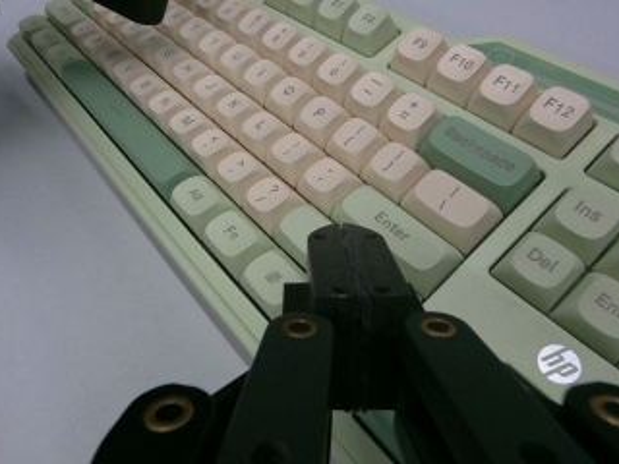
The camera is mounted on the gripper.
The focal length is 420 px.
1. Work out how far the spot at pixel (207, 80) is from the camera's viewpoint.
That's 0.186 m.
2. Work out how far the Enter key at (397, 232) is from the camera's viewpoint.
That's 0.130 m.
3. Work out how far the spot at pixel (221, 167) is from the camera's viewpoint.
That's 0.157 m.
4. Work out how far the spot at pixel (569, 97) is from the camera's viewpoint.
That's 0.133 m.
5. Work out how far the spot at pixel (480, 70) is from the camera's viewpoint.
That's 0.148 m.
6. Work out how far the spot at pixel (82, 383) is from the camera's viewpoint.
That's 0.153 m.
